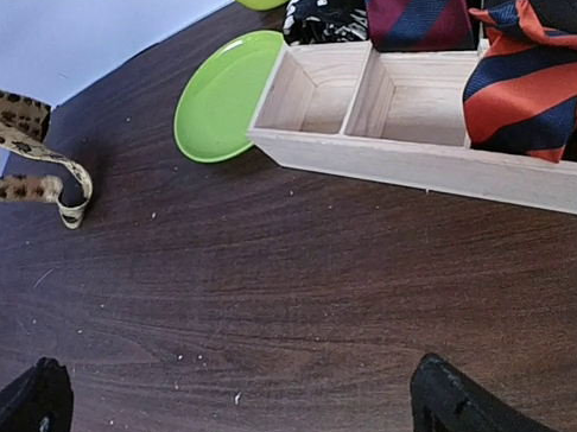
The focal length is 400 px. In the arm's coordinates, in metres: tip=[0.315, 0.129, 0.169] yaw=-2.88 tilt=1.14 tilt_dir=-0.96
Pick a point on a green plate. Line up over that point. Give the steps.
Green plate: at (222, 93)
Where the gripper would land: (403, 387)
Error right in the image ≈ -0.120 m
Error up in the image ≈ 0.293 m
Image right, in the arm's axes = (cos(yaw), sin(yaw)) = (cos(-2.88), sin(-2.88)) = (-0.966, -0.259)
Image up, in the arm's axes = (-sin(yaw), cos(yaw)) = (0.259, -0.966)
Move = error right * image right + error up * image up = -0.120 * (-0.966, -0.259) + 0.293 * (0.259, -0.966) = (0.192, -0.252) m
Goal = tip + move = (0.315, 0.129) + (0.192, -0.252) = (0.507, -0.123) m
Length of the move = sqrt(0.192^2 + (-0.252)^2) = 0.317 m
Lined up already (within 0.02 m)? 0.317 >= 0.02, so no
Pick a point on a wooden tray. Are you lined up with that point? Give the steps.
Wooden tray: at (349, 110)
Where the gripper would land: (403, 387)
Error right in the image ≈ 0.015 m (as if seen from straight overhead; perspective puts the point's pixel left of the landing spot)
Error up in the image ≈ 0.161 m
Image right, in the arm's axes = (cos(yaw), sin(yaw)) = (cos(-2.88), sin(-2.88)) = (-0.966, -0.259)
Image up, in the arm's axes = (-sin(yaw), cos(yaw)) = (0.259, -0.966)
Move = error right * image right + error up * image up = 0.015 * (-0.966, -0.259) + 0.161 * (0.259, -0.966) = (0.027, -0.159) m
Goal = tip + move = (0.315, 0.129) + (0.027, -0.159) = (0.342, -0.030) m
Length of the move = sqrt(0.027^2 + (-0.159)^2) = 0.161 m
Lined up (within 0.02 m)? 0.161 >= 0.02, so no
